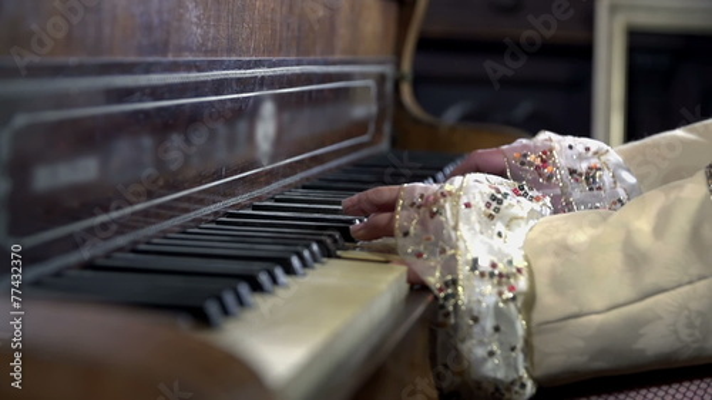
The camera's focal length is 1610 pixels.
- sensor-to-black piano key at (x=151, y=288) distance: 79.9 cm
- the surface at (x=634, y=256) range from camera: 96.7 cm
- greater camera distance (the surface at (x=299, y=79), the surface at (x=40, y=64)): the surface at (x=299, y=79)
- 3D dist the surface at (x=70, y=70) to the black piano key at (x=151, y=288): 12.2 cm
